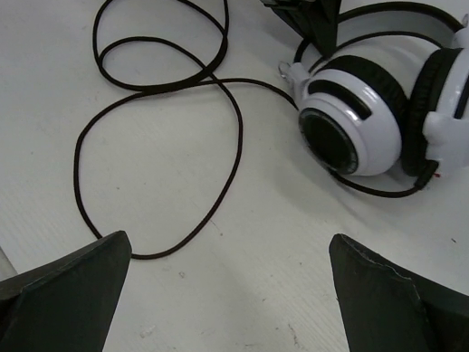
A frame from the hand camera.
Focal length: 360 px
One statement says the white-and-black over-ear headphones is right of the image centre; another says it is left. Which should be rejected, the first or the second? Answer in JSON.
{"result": "the second"}
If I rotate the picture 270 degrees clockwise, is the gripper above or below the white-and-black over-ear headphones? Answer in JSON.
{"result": "below"}
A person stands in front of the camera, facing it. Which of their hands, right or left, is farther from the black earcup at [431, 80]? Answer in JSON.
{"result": "right"}
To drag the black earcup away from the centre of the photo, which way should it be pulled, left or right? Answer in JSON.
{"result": "right"}
